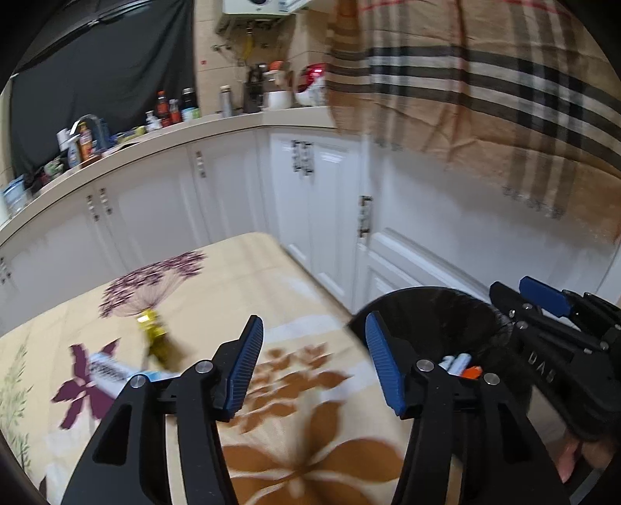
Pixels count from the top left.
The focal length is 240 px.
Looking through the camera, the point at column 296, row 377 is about 6.4 in away.
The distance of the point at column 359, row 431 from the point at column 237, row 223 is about 42.4 in.
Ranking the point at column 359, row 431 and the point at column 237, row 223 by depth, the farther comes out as the point at column 237, row 223.
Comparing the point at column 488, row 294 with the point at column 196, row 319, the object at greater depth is the point at column 488, row 294.
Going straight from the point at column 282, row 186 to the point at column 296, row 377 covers 36.7 in.
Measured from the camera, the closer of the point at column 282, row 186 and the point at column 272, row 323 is the point at column 272, row 323.
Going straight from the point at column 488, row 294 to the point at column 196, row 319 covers 19.1 in.
